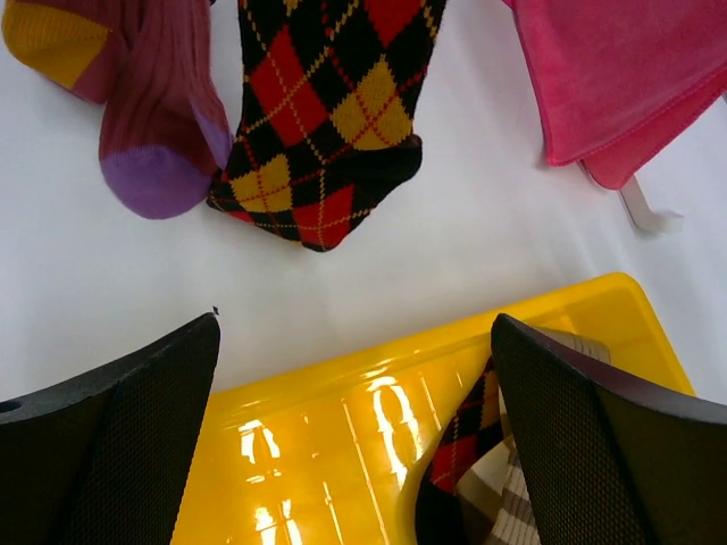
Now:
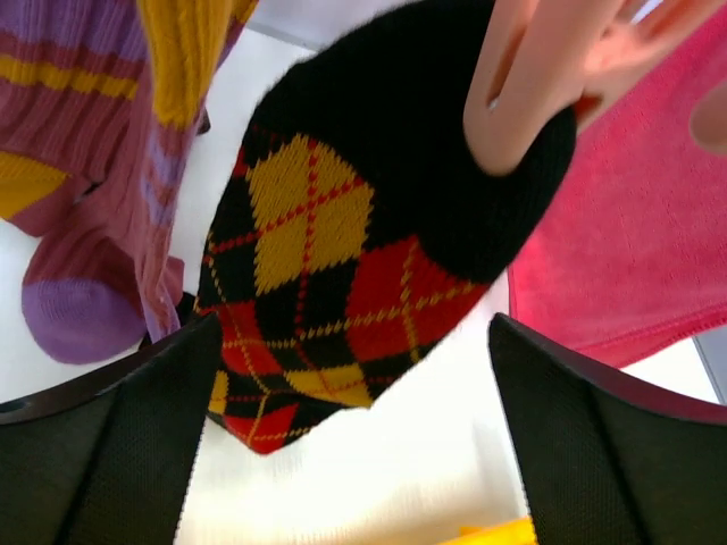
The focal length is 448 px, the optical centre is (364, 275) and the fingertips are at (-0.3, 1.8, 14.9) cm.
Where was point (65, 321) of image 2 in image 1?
[142, 181]
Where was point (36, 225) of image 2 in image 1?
[97, 91]
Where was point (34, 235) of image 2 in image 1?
[98, 102]
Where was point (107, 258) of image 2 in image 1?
[161, 122]
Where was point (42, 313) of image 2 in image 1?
[122, 178]
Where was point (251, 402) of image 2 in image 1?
[312, 180]
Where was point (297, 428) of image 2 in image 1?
[357, 210]
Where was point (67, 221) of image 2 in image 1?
[121, 87]
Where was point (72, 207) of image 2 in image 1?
[121, 69]
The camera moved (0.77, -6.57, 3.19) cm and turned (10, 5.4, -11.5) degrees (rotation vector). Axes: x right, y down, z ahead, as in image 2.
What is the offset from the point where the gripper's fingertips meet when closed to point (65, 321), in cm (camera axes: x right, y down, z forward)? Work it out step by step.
Same point in image 1: (142, 181)
Lens distortion: small
With the camera's turn undone = (142, 181) rotated by (-10, -5.4, 11.5) degrees = (111, 210)
Parallax in y = 210 - 321 = -111 px
Pixels from centre = 210 - 275 = -65 px
Depth = (focal length * move down - pixels from centre * move ahead) / parallax = (448 * (-6.57) - (-65) * 3.19) / (-111) = (-2943.36 - (-207.35)) / (-111) = -2736.01 / (-111) = 24.6 cm
Right of the camera ~ -16.7 cm
Down from the camera ~ 2.6 cm
Offset = (right, down, depth) - fingertips = (-16.7, 2.6, 24.6) - (-0.3, 1.8, 14.9) = (-16.4, 0.8, 9.7) cm
Between the fingers? no
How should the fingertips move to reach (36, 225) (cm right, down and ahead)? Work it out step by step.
Same point in image 1: (97, 91)
Lens distortion: small
With the camera's turn undone = (97, 91) rotated by (-10, -5.4, 11.5) degrees = (92, 117)
Parallax in y = 117 - 225 = -108 px
Pixels from centre = 117 - 275 = -158 px
Depth = (focal length * move down - pixels from centre * move ahead) / parallax = (448 * (-6.57) - (-158) * 3.19) / (-108) = (-2943.36 - (-504.02)) / (-108) = -2439.34 / (-108) = 22.6 cm
Right of the camera ~ -16.8 cm
Down from the camera ~ -2.6 cm
Offset = (right, down, depth) - fingertips = (-16.8, -2.6, 22.6) - (-0.3, 1.8, 14.9) = (-16.5, -4.4, 7.7) cm
Between the fingers? no
